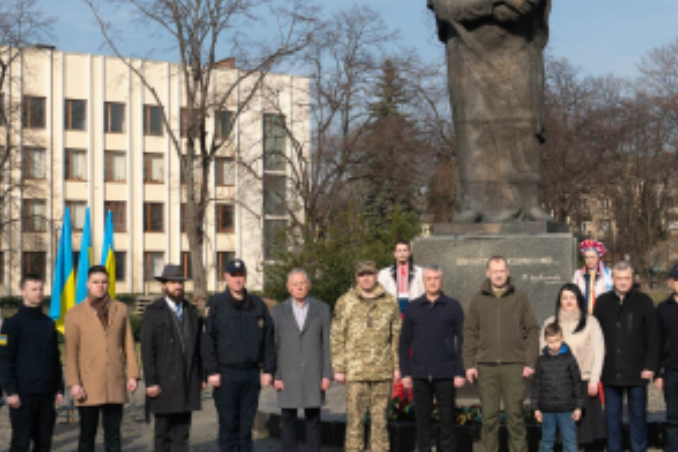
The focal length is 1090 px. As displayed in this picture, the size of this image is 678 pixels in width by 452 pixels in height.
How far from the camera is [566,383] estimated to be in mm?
8445

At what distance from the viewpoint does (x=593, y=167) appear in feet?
145

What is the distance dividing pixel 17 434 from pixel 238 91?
4735 centimetres

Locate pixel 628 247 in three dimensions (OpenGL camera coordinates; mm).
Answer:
(12385, -935, -45964)

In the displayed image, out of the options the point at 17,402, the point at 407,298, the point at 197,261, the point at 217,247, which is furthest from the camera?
the point at 217,247

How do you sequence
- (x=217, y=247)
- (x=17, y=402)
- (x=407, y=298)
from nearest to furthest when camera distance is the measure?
1. (x=17, y=402)
2. (x=407, y=298)
3. (x=217, y=247)

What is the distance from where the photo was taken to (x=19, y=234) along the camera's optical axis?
174ft

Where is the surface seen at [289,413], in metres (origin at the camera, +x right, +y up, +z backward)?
(-0.40, -1.55, -9.04)

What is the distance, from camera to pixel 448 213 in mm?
42115

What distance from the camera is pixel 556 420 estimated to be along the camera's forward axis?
8.56 meters

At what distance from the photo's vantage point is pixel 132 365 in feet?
28.6

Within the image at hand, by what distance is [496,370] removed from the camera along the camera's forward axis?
346 inches

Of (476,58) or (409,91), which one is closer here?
(476,58)

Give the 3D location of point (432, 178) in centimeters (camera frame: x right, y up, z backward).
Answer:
(370, 186, -4270)

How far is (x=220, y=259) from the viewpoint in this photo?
57345 mm

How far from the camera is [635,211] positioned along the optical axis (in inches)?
1839

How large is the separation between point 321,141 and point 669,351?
3829cm

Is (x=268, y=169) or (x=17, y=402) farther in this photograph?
(x=268, y=169)

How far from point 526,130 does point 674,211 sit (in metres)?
40.8

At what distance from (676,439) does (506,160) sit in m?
3.37

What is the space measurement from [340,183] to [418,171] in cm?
389

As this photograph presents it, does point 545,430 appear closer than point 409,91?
Yes

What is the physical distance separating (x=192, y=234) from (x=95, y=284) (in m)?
34.1
